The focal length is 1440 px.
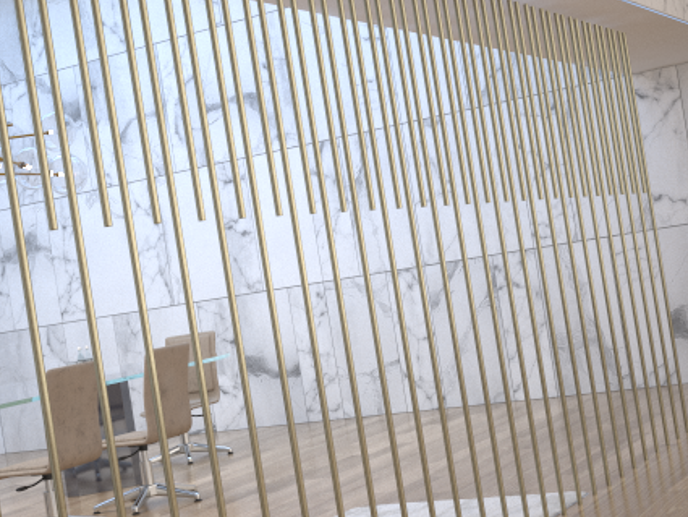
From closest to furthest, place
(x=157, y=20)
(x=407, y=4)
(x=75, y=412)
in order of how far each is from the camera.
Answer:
(x=407, y=4), (x=75, y=412), (x=157, y=20)

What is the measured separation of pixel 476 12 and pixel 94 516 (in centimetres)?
423

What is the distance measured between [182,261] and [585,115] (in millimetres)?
4255

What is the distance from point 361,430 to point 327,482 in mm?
4084

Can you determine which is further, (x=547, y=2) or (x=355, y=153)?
(x=355, y=153)

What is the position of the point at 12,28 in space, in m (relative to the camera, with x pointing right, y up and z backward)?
(-3.37, 2.34, -14.41)

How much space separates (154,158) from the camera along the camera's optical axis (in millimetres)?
13737

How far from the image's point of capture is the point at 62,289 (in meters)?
14.3

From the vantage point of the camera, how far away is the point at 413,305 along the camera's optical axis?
1263 centimetres

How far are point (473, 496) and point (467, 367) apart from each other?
4.86 metres

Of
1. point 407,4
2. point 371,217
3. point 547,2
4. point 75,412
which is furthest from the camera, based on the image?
point 371,217

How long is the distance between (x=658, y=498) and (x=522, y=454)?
218 centimetres

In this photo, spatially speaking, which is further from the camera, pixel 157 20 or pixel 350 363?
pixel 157 20

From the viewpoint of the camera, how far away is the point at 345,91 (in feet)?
42.0

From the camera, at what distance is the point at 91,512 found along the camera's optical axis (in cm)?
916

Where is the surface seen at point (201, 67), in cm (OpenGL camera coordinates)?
(-134, 179, -1345)

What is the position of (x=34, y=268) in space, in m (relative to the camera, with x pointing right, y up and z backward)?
(-3.15, -0.10, -14.46)

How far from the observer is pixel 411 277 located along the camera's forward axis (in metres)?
12.6

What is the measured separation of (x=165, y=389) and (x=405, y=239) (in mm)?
4116

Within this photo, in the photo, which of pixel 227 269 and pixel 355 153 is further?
pixel 355 153

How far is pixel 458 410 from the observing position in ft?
39.9

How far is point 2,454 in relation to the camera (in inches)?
578

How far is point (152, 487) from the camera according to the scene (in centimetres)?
909
